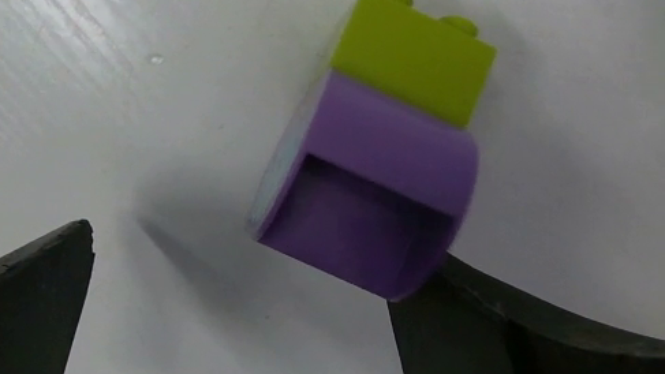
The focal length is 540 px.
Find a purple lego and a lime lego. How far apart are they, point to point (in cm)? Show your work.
Purple lego: at (373, 191), depth ~ 10.7 cm
Lime lego: at (415, 56), depth ~ 11.2 cm
Gap in the image plane ~ 3.0 cm
Depth gap = 11.2 - 10.7 = 0.5 cm
Distance = sqrt(gap in the image plane**2 + depth gap**2) = sqrt(3.0**2 + 0.5**2) = 3.0 cm
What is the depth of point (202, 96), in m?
0.151
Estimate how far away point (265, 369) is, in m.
0.182
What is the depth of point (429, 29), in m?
0.112
